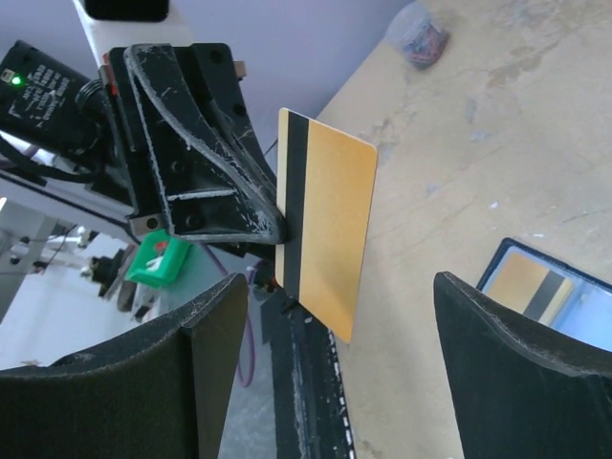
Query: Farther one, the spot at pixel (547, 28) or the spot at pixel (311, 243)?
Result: the spot at pixel (547, 28)
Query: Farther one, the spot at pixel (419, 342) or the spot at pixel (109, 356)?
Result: the spot at pixel (419, 342)
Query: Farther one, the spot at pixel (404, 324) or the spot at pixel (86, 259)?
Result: the spot at pixel (86, 259)
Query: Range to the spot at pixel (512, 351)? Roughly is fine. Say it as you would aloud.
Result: eight centimetres
